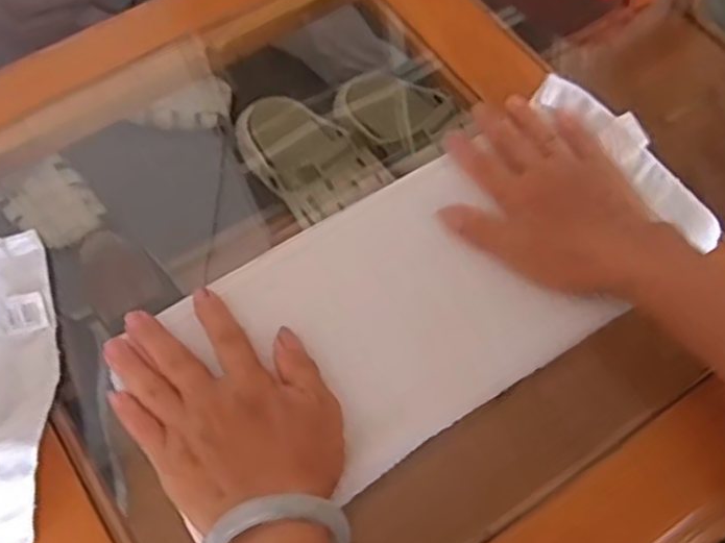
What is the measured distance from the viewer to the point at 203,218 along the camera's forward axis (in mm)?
1169

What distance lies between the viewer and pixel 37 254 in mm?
546

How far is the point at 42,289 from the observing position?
21.09 inches

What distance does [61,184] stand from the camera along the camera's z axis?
3.391ft

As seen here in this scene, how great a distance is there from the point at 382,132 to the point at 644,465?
0.582m

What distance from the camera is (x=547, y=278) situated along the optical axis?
17.89 inches

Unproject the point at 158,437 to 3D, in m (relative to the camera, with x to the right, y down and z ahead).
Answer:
(-0.108, 0.093, 0.450)

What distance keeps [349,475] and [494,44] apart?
0.346 m

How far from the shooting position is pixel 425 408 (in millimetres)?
446

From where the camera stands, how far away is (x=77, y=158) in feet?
3.494

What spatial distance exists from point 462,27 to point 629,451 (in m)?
0.355

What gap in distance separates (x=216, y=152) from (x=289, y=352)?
0.749 m

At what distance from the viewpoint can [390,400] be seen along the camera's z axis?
454mm

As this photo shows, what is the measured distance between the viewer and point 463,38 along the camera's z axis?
0.609m

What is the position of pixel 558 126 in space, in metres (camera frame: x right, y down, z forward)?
(0.136, -0.097, 0.525)

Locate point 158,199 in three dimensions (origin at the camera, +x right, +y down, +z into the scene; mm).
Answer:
(-262, -91, 1129)
